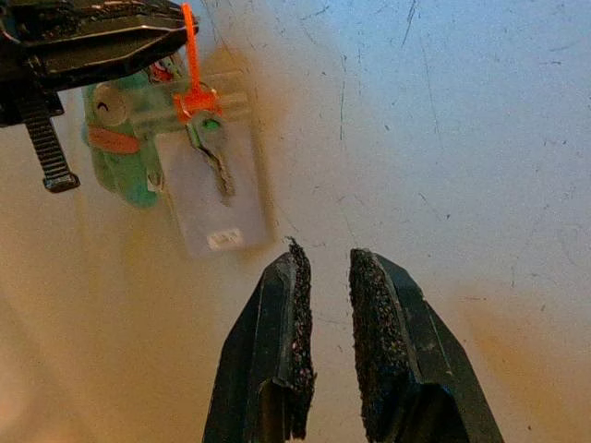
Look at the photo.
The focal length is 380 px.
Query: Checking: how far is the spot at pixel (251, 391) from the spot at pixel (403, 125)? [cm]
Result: They're about 16 cm apart.
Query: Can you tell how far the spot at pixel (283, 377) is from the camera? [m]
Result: Close to 0.07 m.
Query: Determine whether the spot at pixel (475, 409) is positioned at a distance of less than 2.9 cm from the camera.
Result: No
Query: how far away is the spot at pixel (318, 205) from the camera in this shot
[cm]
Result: Estimated at 23 cm.
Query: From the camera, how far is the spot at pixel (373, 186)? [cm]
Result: Depth: 21 cm.
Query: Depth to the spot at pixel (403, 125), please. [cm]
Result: Looks like 19 cm.
